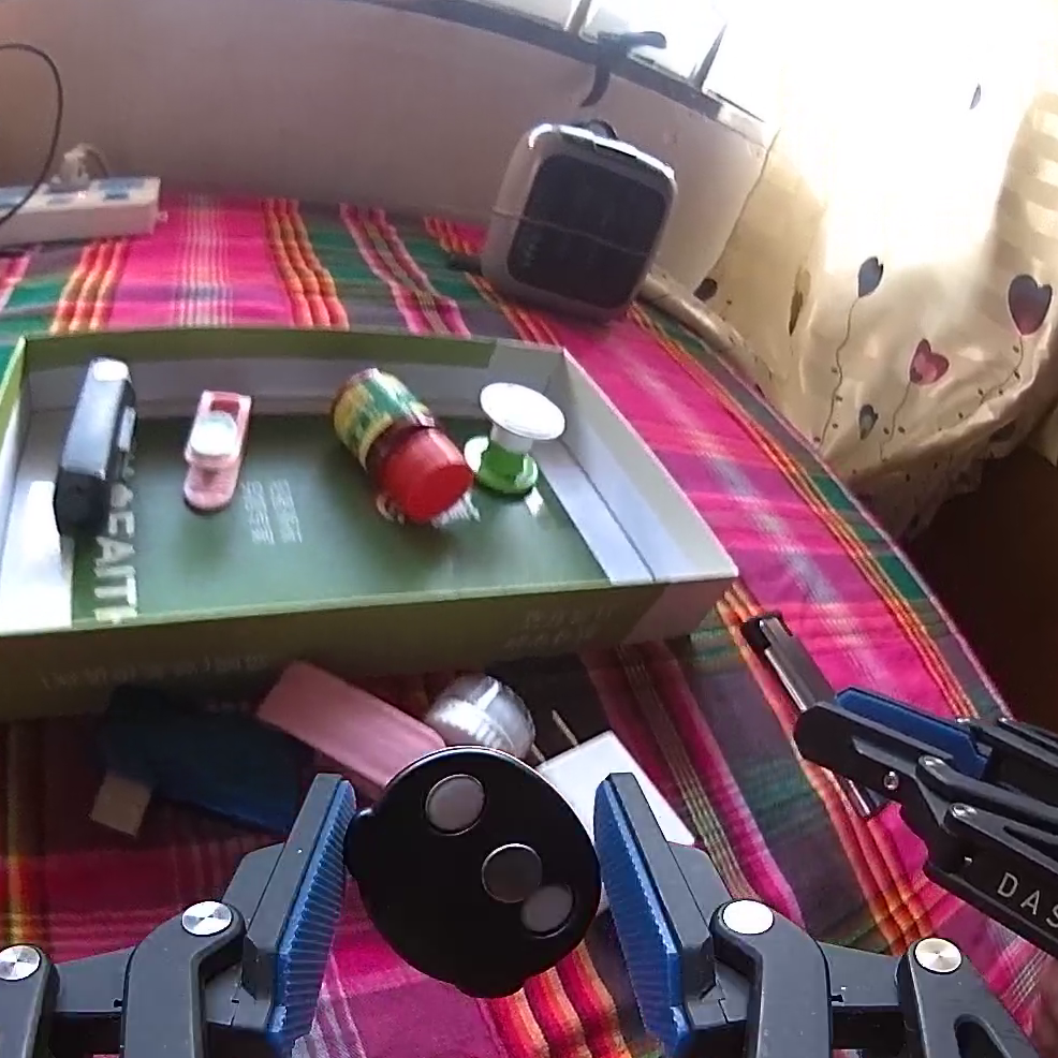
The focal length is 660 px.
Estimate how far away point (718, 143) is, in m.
0.514
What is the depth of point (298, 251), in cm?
38.7
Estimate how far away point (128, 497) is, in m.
0.201
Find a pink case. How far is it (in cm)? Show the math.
Position in the image: (350, 725)
Edge pixels: (327, 758), (373, 695)
Span in pixels = sqrt((373 - 327)^2 + (758 - 695)^2) = 78 px
Actual span ≈ 1.9 cm
Depth = focal length * actual span / span in pixels = 660 * 1.9 / 78 = 16.1 cm
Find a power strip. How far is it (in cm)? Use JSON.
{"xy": [111, 207], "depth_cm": 32.6}
